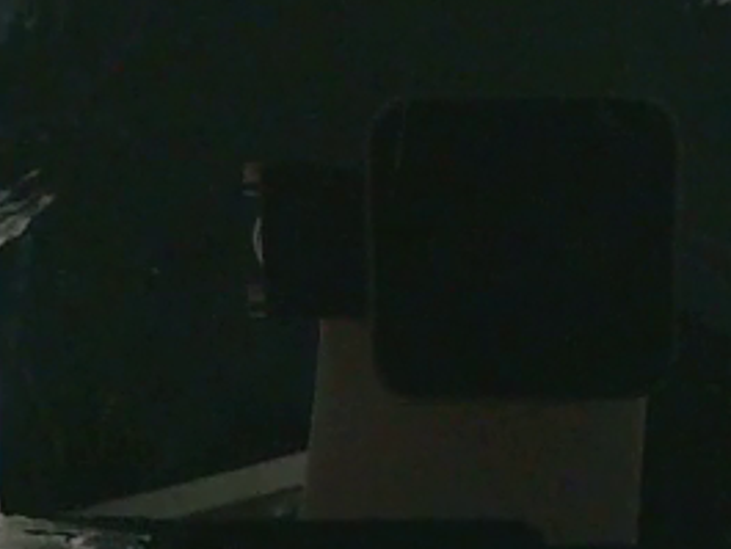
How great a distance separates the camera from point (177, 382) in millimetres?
87

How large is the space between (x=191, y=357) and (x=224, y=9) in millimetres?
25

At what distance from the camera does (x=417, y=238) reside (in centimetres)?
8.5

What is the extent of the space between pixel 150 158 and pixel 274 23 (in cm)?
1.3

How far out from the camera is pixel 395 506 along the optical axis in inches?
3.35

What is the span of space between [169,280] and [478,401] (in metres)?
0.024

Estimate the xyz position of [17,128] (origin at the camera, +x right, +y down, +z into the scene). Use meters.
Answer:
(-0.025, -0.011, 0.090)

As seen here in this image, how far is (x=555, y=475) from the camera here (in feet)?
0.277

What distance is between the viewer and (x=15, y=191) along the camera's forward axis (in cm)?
9.0

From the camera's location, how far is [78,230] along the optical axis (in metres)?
0.089

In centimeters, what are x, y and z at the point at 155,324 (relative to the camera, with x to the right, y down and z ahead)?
(-1.5, 0.4, 8.8)

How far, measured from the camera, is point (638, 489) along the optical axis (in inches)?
3.32

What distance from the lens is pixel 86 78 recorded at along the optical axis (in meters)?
0.089

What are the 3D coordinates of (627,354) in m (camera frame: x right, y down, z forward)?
(0.019, 0.006, 0.084)

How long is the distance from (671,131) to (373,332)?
26 millimetres

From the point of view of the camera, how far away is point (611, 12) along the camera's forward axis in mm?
84

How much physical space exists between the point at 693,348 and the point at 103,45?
0.158 ft
